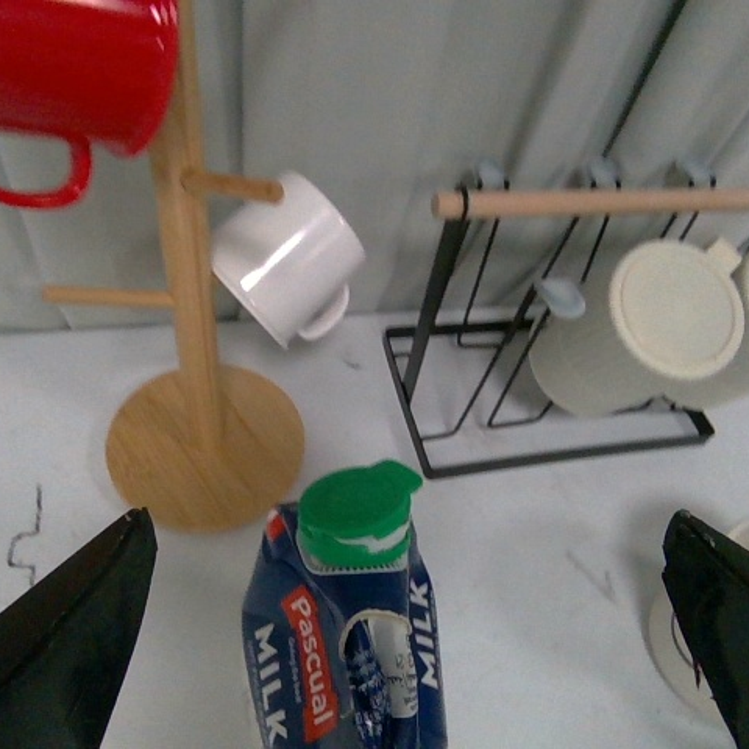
Before approaching the cup located at column 80, row 74, the arm must first move 84 mm to the left and 58 mm up.
The forward offset of the cup located at column 80, row 74 from the gripper's fingertips along the gripper's pointing direction is 122 mm.
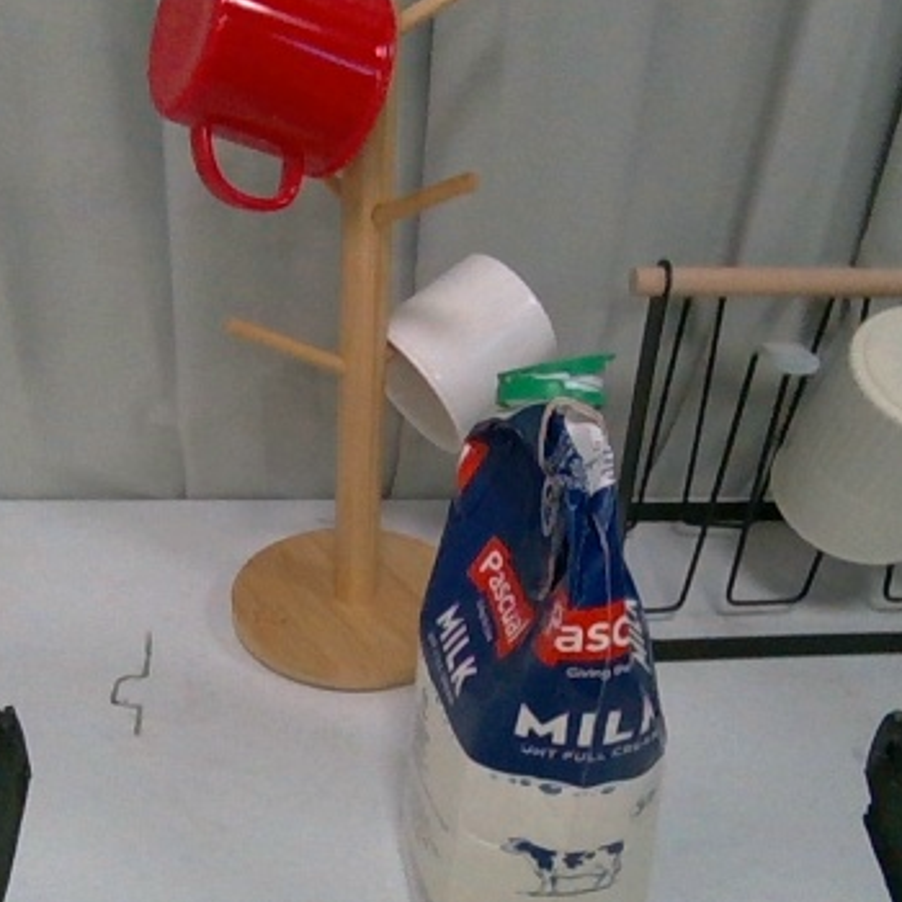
Before approaching the cup located at column 274, row 50, the arm must first move 29 mm to the left and 28 mm up.
The forward offset of the cup located at column 274, row 50 from the gripper's fingertips along the gripper's pointing direction is 304 mm.
